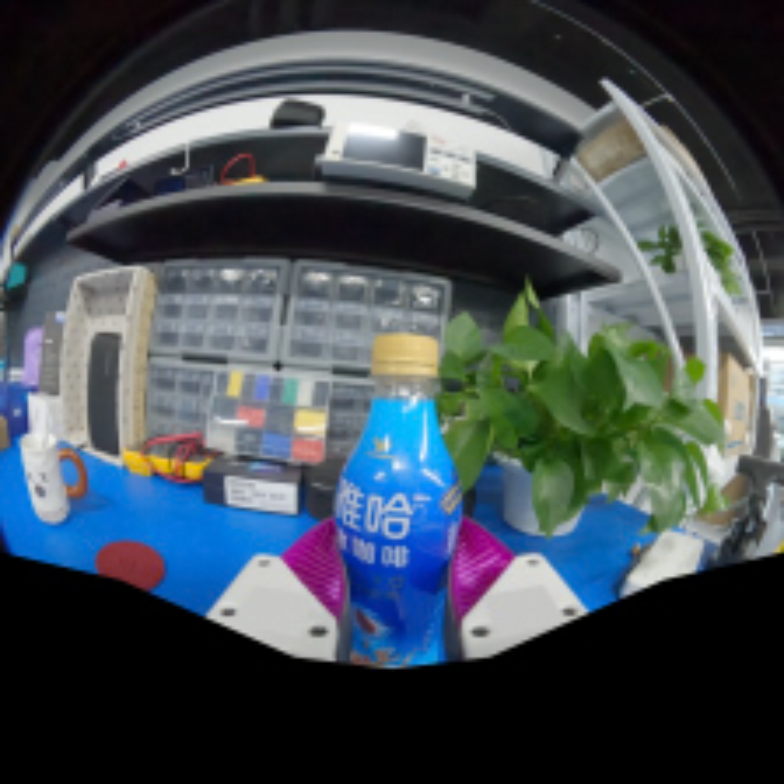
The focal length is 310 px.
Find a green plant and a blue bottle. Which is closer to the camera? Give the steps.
Green plant: pixel (579, 404), depth ≈ 22.7 cm
Blue bottle: pixel (400, 526), depth ≈ 9.5 cm
Compare the depths: 9.5 < 22.7
Answer: blue bottle
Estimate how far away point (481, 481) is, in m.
0.613
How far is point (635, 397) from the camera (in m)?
0.139
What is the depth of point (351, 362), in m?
0.509
